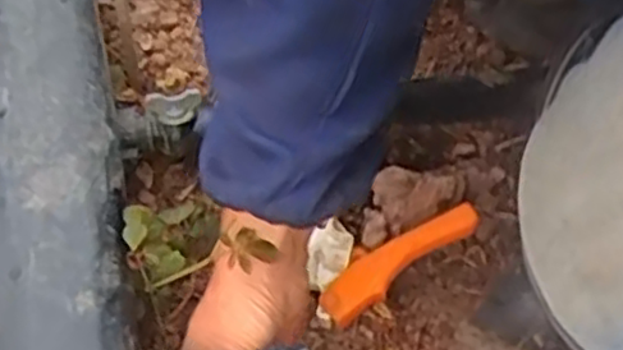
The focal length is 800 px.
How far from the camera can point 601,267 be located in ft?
0.728

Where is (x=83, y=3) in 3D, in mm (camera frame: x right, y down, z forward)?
(-174, -132, 599)

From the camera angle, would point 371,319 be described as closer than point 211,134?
No

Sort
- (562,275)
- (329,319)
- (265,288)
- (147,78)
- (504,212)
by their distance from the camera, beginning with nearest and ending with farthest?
(562,275), (265,288), (329,319), (504,212), (147,78)

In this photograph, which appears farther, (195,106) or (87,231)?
(195,106)

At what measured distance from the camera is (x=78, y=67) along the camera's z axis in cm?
55.2

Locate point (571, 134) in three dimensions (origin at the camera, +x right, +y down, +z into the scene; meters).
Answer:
(0.073, -0.012, 0.233)

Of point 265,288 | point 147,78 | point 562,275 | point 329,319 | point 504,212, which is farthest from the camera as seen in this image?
point 147,78

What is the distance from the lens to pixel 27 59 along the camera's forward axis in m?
0.545

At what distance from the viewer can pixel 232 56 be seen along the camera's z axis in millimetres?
448

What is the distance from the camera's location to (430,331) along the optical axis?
1.948 feet

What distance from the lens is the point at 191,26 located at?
2.448 ft

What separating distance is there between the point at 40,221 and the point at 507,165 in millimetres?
365

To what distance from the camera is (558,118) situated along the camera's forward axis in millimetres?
241

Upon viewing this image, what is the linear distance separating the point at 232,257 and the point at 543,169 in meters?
0.250

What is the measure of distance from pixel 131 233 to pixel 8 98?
0.131m

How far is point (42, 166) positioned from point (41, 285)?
8.6cm

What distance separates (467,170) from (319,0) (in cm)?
26.3

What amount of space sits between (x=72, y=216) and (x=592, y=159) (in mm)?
337

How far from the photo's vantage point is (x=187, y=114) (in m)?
0.599

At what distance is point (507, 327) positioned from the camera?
0.553 metres

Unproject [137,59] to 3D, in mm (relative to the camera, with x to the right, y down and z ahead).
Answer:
(-156, -104, 706)

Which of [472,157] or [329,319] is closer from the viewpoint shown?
[329,319]
